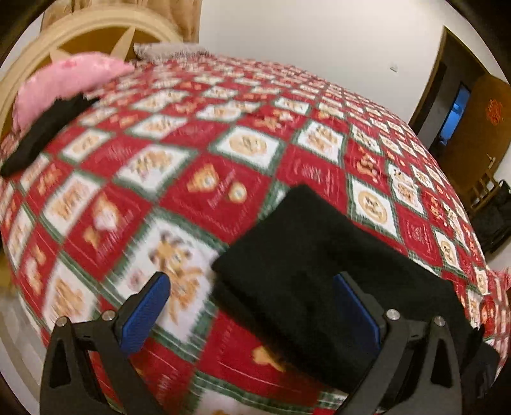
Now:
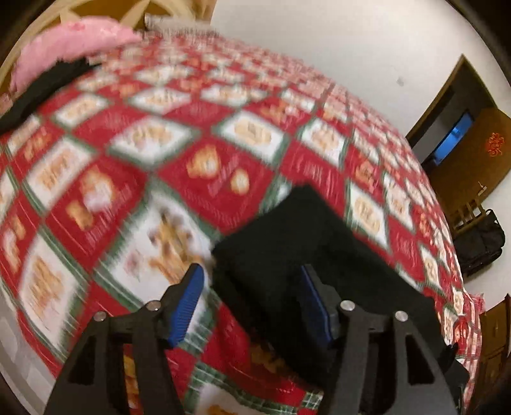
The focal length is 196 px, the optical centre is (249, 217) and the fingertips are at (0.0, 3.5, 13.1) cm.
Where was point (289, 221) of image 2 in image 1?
[286, 222]
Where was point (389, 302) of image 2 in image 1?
[402, 294]
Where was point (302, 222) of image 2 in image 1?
[299, 221]
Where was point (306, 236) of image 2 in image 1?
[304, 234]
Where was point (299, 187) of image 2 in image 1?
[295, 189]
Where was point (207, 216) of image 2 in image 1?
[208, 229]
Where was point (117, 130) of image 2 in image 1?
[121, 160]
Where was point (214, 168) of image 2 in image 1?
[212, 183]
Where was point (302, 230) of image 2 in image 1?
[300, 228]
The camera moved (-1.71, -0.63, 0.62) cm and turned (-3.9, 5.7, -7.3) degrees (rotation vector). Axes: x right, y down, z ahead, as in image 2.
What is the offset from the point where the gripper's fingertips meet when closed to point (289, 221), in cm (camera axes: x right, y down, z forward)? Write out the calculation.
Match in image 1: (286, 222)
Lens distortion: small
With the camera's turn undone = (286, 222) rotated by (3.9, -5.7, 7.3) degrees = (266, 212)
Shift in x = 266 - 289 = -23 px
Pixels from centre = 266 - 249 = 17 px
Depth = (focal length * move right - pixels from centre * move ahead) / shift = (196 * (-1.71) - 17 * 0.62) / (-23) = (-335.16 - 10.54) / (-23) = -345.7 / (-23) = 15.0 cm
Right of the camera = (x - centre x) * depth / focal length = (289 - 249) * 15.0 / 196 = 3.1 cm
Down from the camera = (y - centre y) * depth / focal length = (221 - 217) * 15.0 / 196 = 0.3 cm
From the fingertips = (right, down, depth) - fingertips = (3.1, 0.3, 15.0) - (0.0, 3.5, 13.1) = (3.1, -3.2, 1.9) cm
Between the fingers? no
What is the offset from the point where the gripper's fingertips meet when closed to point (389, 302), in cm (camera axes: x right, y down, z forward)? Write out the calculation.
Match in image 1: (402, 294)
Lens distortion: large, but it mostly cancels out here
With the camera's turn undone = (402, 294) rotated by (3.9, -5.7, 7.3) degrees = (361, 290)
Shift in x = 361 - 389 = -28 px
Pixels from centre = 361 - 249 = 112 px
Depth = (focal length * move right - pixels from centre * move ahead) / shift = (196 * (-1.71) - 112 * 0.62) / (-28) = (-335.16 - 69.44) / (-28) = -404.6 / (-28) = 14.5 cm
Right of the camera ≈ 13.9 cm
Down from the camera ≈ 8.5 cm
From the fingertips = (right, down, depth) - fingertips = (13.9, 8.5, 14.5) - (0.0, 3.5, 13.1) = (13.9, 5.0, 1.4) cm
Between the fingers? no
